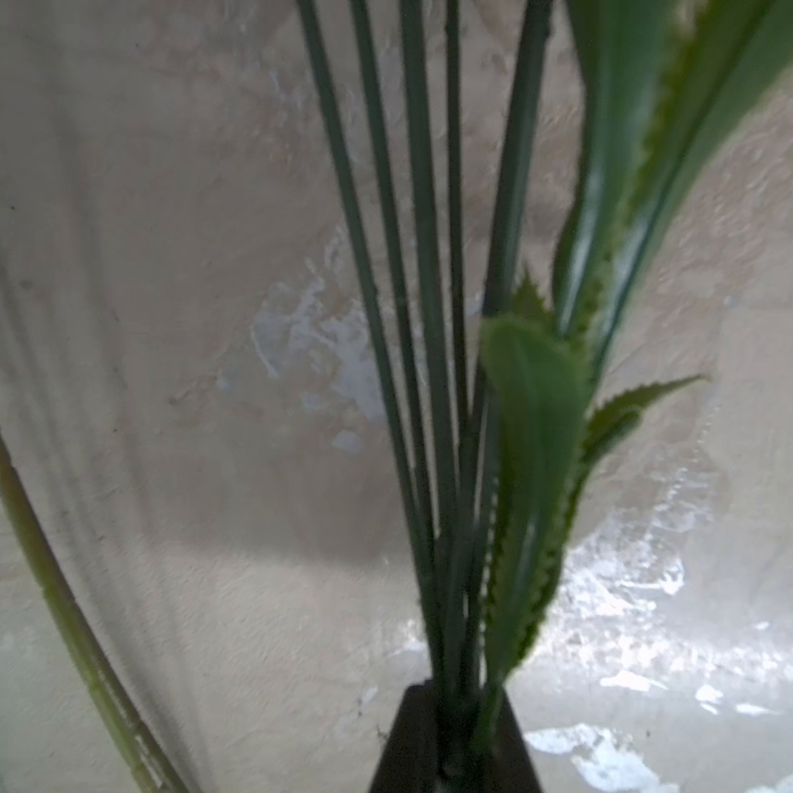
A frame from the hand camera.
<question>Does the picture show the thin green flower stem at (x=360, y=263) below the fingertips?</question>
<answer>no</answer>
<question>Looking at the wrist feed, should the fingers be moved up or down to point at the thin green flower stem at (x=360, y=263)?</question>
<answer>up</answer>
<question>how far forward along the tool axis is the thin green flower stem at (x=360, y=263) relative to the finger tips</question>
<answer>0.055m</answer>
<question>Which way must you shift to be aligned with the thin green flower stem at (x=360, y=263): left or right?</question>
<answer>left</answer>
